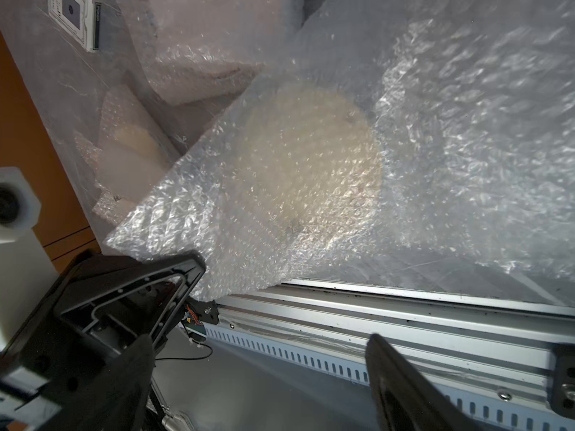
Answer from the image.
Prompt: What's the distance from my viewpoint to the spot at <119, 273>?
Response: About 13.9 centimetres

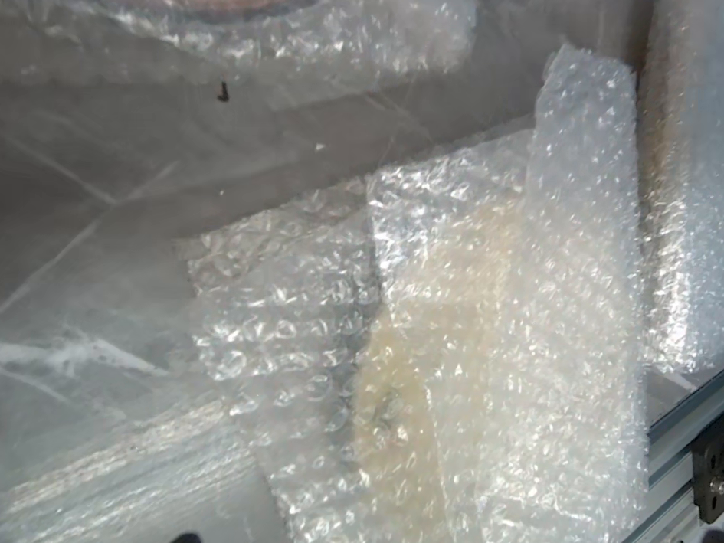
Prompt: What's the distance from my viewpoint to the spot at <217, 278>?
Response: About 18.2 centimetres

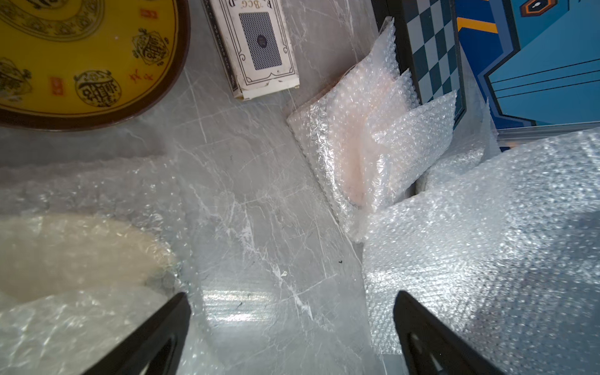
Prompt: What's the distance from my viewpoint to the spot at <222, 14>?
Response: About 15.9 centimetres

